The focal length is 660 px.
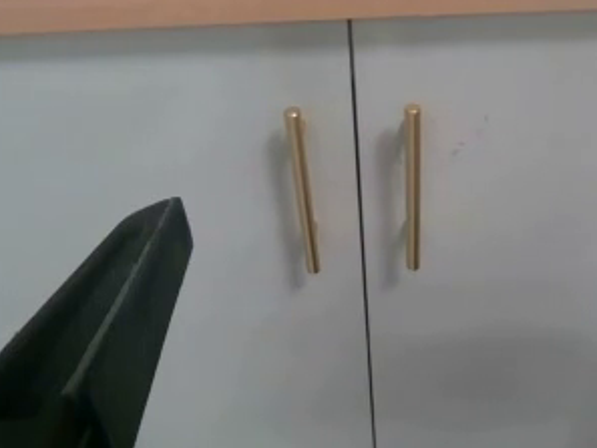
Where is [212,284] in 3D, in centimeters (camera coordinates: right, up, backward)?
(-6.5, -4.6, -51.1)

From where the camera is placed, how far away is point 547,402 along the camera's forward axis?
1.985ft

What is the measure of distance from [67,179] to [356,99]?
0.656 ft

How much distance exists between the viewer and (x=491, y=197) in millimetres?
446

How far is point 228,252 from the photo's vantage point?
0.489 m

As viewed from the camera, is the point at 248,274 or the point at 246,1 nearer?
the point at 246,1

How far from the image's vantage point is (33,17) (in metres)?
0.379

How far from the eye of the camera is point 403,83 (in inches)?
15.42

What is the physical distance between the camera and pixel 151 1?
0.366 metres

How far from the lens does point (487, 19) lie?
36.3 centimetres

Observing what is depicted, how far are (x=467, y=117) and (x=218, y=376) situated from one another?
1.061 ft

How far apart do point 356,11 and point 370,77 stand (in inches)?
1.75

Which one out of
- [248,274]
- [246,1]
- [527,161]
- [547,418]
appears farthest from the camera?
[547,418]

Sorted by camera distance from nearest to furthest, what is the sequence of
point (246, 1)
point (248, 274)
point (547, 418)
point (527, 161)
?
point (246, 1)
point (527, 161)
point (248, 274)
point (547, 418)

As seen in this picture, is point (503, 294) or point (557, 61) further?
point (503, 294)

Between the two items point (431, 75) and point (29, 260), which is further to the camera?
point (29, 260)

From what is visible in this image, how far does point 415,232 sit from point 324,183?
7.2cm

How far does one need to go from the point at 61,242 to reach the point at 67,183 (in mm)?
55

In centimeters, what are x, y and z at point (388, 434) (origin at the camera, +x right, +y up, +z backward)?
(9.1, -21.1, -64.4)

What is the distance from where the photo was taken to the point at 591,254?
477 mm

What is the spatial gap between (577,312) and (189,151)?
13.24 inches

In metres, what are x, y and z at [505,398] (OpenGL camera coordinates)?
(0.197, -0.167, -0.601)

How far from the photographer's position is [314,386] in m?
0.593
